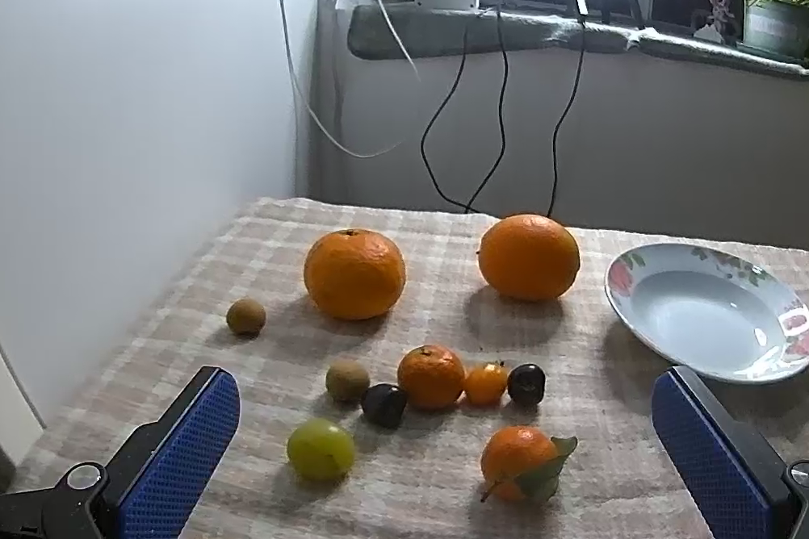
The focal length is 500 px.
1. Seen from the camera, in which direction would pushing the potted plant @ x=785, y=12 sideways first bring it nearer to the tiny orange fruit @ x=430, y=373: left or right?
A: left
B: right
A: left
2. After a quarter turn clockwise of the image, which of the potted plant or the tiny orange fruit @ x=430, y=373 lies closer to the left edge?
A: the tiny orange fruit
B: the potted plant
A: the tiny orange fruit
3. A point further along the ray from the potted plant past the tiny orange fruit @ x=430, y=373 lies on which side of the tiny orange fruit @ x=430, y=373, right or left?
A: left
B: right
A: left
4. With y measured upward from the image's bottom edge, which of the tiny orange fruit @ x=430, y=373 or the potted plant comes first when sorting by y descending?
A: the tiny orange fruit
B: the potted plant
B: the potted plant
